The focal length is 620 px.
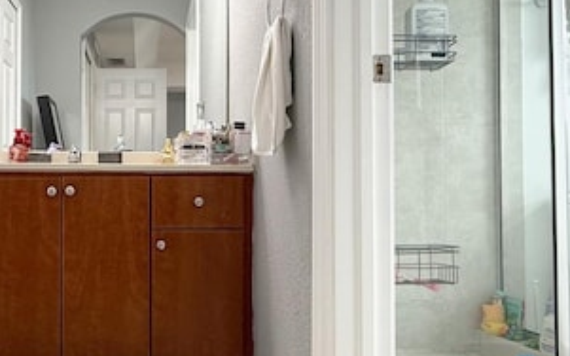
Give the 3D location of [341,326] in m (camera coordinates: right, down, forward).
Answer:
(0.11, 0.30, 1.30)

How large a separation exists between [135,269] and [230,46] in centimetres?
105

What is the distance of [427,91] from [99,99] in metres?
1.34

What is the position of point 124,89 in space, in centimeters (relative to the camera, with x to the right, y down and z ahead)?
(-70, -38, 261)

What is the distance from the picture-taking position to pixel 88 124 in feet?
8.45

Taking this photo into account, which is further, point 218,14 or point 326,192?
point 218,14

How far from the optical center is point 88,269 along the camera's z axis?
206 centimetres

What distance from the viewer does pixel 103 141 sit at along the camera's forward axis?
8.44 ft

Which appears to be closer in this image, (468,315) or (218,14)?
(468,315)

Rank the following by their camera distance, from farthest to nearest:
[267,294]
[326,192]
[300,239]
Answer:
[267,294] > [300,239] > [326,192]

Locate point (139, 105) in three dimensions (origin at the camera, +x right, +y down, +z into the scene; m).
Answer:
(-0.63, -0.32, 2.63)

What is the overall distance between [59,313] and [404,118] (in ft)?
4.23

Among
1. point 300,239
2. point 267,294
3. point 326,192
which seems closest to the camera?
point 326,192

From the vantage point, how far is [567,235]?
1.88m

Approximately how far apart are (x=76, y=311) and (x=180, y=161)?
2.37 ft

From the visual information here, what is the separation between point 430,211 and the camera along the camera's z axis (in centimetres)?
205

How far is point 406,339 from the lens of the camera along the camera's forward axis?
197 cm

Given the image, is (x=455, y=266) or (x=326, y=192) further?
(x=455, y=266)

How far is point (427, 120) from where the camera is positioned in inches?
80.2

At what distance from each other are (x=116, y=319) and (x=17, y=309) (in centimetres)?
34

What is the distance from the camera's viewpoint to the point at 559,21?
1.88 m

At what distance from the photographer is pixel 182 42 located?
2.68 metres

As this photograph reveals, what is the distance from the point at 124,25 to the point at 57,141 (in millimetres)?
589
